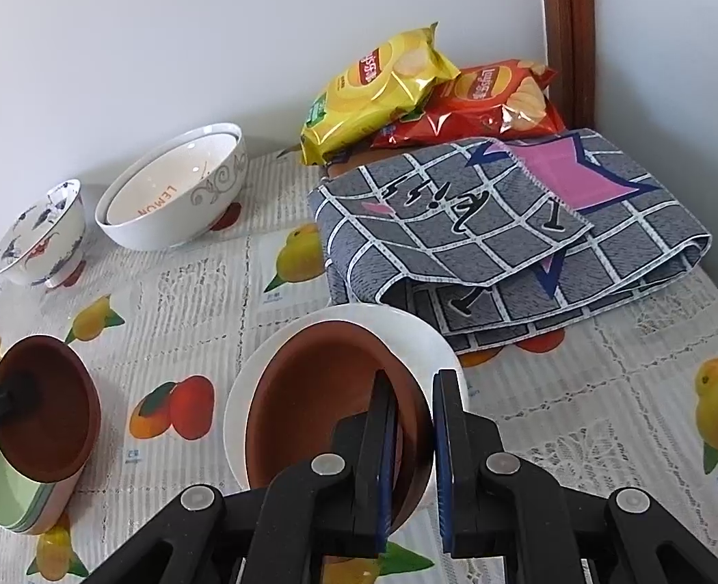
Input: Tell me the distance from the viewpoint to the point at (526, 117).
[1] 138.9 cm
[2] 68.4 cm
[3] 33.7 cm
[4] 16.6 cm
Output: [3]
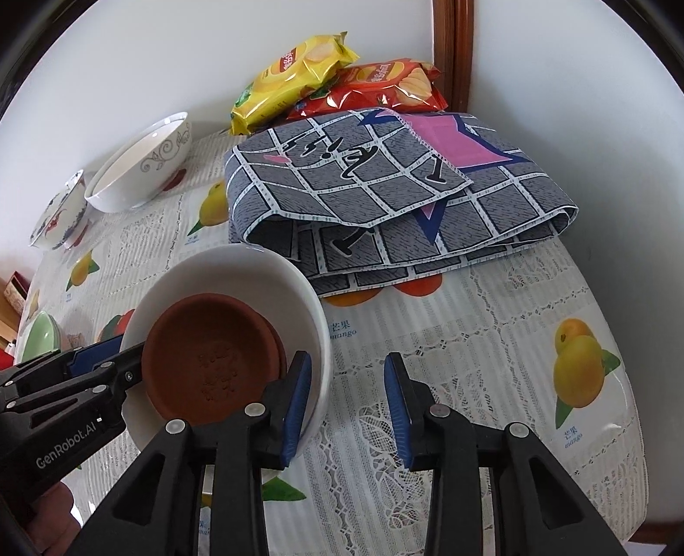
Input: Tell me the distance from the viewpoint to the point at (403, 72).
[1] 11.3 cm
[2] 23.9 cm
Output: [2]
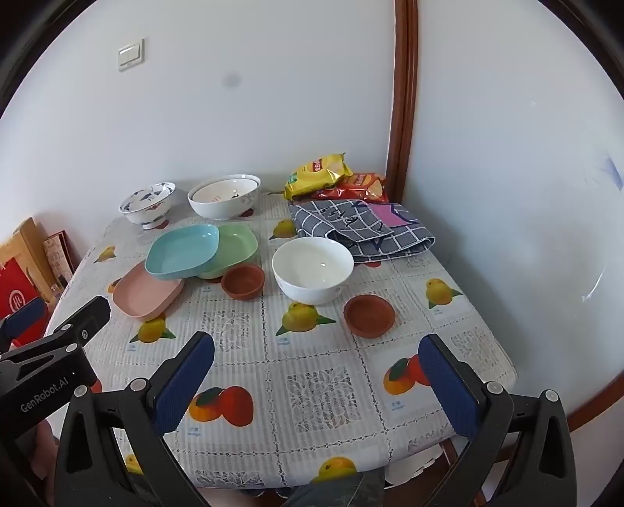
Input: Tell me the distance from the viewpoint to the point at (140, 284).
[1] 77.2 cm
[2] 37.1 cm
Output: [2]
